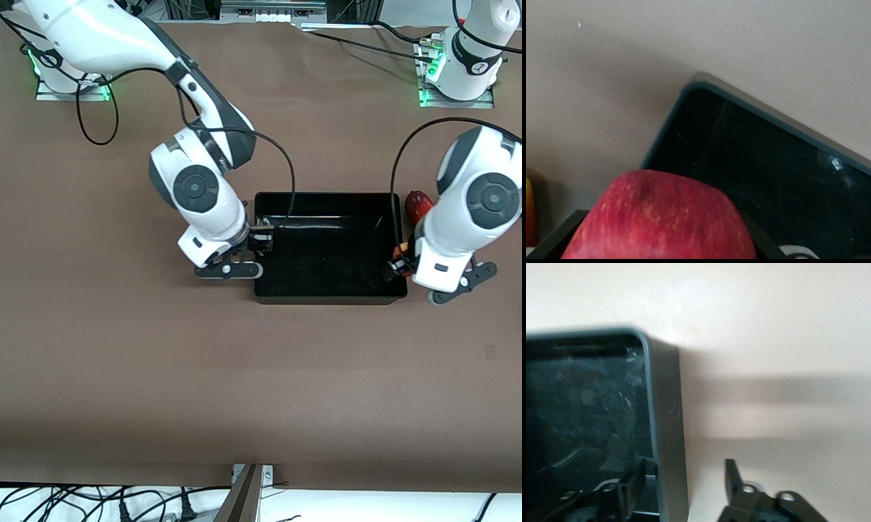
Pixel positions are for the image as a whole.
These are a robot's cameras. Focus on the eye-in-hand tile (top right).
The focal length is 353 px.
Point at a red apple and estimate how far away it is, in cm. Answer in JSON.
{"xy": [655, 224], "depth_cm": 9.5}
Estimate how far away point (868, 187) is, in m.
0.315
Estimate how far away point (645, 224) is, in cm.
9.6
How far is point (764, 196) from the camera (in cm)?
32.3
